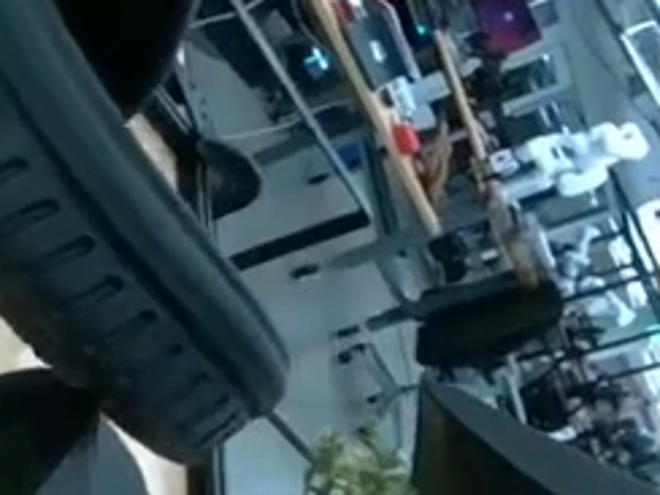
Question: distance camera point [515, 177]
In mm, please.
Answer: 3892mm

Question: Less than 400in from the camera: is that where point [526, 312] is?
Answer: yes

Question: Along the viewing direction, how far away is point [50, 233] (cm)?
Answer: 8.7cm

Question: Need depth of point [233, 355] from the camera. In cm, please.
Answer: 10.2cm

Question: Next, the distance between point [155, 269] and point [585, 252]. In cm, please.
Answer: 458.4cm

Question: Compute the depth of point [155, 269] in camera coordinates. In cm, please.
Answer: 9.4cm

